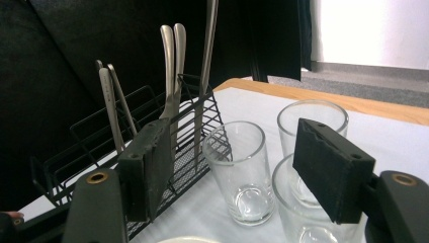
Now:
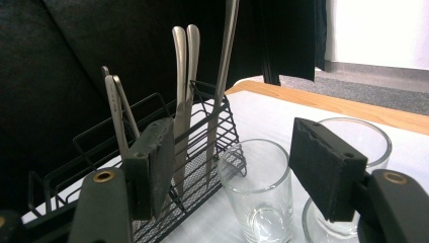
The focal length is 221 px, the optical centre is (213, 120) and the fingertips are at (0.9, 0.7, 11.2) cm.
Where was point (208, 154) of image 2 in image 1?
[196, 139]
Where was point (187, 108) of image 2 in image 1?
[176, 100]
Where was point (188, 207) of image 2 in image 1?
[178, 188]
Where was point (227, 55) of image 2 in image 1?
[209, 48]
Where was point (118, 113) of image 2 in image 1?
[112, 103]
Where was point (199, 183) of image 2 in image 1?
[188, 166]
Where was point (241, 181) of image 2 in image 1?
[227, 164]
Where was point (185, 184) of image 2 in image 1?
[175, 167]
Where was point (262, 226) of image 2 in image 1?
[246, 204]
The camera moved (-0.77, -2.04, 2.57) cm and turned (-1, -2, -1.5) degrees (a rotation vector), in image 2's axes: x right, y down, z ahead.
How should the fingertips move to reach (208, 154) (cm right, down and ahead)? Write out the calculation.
Same point in image 1: (196, 139)
Lens distortion: small
With the camera's turn undone = (196, 139) rotated by (1, 2, 1.5) degrees = (203, 135)
Shift in y = 135 - 154 = -19 px
Pixels from centre = 135 - 120 = 15 px
Depth = (focal length × move down - pixels from centre × move ahead) / shift = (221 × (-2.04) - 15 × 2.57) / (-19) = (-450.84 - 38.55) / (-19) = -489.39 / (-19) = 25.8 cm
Right of the camera = (x - centre x) × depth / focal length = (208 - 213) × 25.8 / 221 = -0.6 cm
Down from the camera = (y - centre y) × depth / focal length = (154 - 120) × 25.8 / 221 = 4.0 cm
Offset = (right, down, depth) - fingertips = (-0.6, 4.0, 25.8) - (0.9, 0.7, 11.2) = (-1.5, 3.3, 14.6) cm
Would the fingertips close on that exact spot? no
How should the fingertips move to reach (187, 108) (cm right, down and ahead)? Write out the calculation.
Same point in image 1: (176, 100)
Lens distortion: small
With the camera's turn undone = (176, 100) rotated by (1, 2, 1.5) degrees = (184, 95)
Shift in y = 95 - 108 = -13 px
Pixels from centre = 95 - 120 = -25 px
Depth = (focal length × move down - pixels from centre × move ahead) / shift = (221 × (-2.04) - (-25) × 2.57) / (-13) = (-450.84 - (-64.25)) / (-13) = -386.59 / (-13) = 29.7 cm
Right of the camera = (x - centre x) × depth / focal length = (187 - 213) × 29.7 / 221 = -3.5 cm
Down from the camera = (y - centre y) × depth / focal length = (108 - 120) × 29.7 / 221 = -1.6 cm
Offset = (right, down, depth) - fingertips = (-3.5, -1.6, 29.7) - (0.9, 0.7, 11.2) = (-4.4, -2.3, 18.5) cm
Would the fingertips close on that exact spot? no
